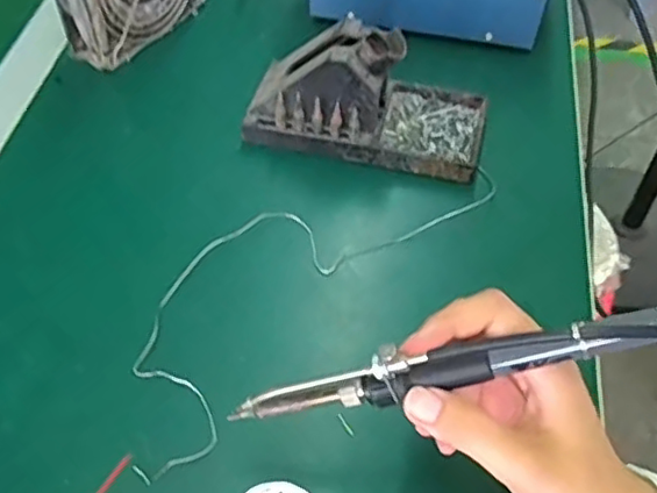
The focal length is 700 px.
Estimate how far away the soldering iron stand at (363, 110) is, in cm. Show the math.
Edge pixels: (265, 74), (486, 117)
Actual size ≈ 15.2 cm
Apparent size = sqrt((486 - 265)^2 + (117 - 74)^2) = 225 px
Distance = focal length * actual size / apparent size = 700 * 15.2 / 225 = 47.3 cm
